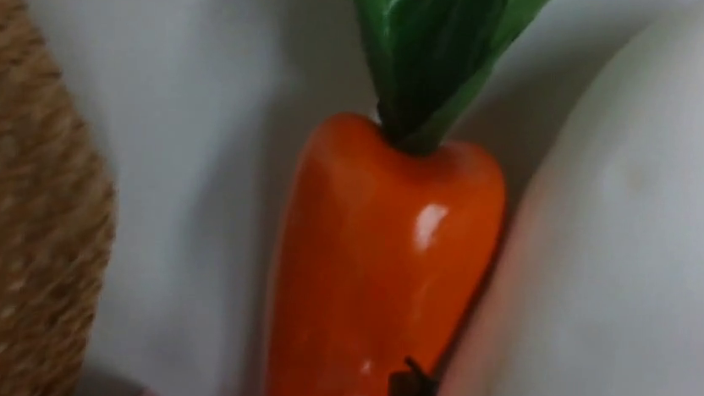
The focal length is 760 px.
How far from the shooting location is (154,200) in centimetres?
17.2

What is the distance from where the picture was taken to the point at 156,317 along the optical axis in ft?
0.577

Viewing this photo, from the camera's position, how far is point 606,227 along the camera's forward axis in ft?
0.417

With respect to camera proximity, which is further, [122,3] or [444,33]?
[122,3]

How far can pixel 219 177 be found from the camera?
0.556 feet

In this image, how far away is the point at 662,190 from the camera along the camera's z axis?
12.5cm

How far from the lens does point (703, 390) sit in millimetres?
127

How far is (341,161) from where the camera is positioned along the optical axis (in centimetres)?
14.2

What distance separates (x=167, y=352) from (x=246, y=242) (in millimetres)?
33

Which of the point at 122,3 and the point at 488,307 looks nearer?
the point at 488,307

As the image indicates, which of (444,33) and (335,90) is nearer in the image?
(444,33)

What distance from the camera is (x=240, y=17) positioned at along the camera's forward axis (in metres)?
0.164

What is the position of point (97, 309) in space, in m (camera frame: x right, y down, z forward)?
(-0.059, 0.026, 0.177)

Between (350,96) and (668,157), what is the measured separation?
0.215ft

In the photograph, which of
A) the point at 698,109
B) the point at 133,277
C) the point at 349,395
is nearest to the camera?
the point at 698,109

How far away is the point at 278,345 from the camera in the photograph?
154mm

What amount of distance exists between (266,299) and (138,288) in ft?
0.099

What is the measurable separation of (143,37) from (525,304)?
0.099 m

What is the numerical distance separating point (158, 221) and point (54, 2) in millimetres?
52

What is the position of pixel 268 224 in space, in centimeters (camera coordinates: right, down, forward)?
(-1.8, 0.6, 16.9)

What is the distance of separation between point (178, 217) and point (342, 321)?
0.162 ft

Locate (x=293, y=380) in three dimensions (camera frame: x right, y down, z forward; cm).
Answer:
(-1.2, 3.7, 15.2)

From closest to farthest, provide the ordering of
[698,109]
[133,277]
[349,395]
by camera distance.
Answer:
[698,109]
[349,395]
[133,277]
